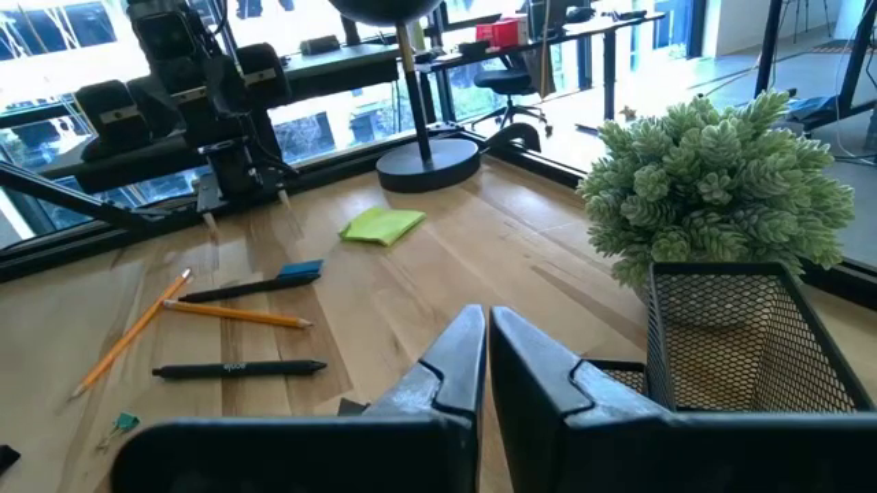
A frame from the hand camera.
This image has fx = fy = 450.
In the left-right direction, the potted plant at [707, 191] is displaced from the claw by 0.132m to the right.
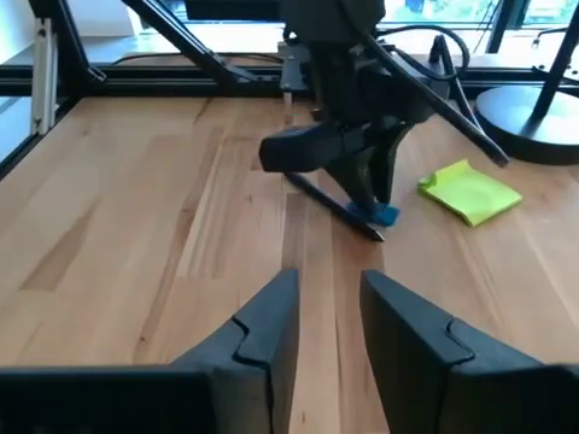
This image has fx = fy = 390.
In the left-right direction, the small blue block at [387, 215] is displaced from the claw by 0.074m to the right.
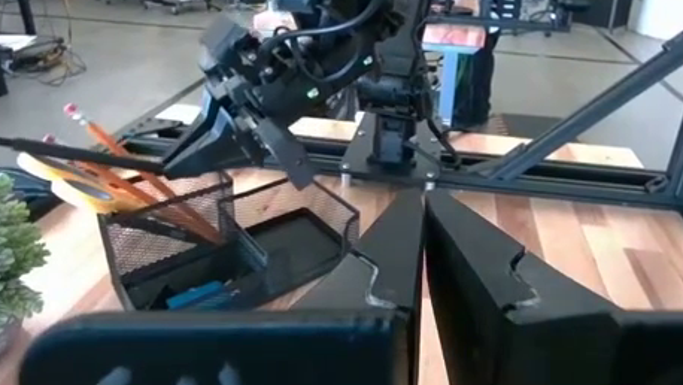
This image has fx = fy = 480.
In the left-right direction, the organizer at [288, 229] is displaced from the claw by 0.118m to the left.
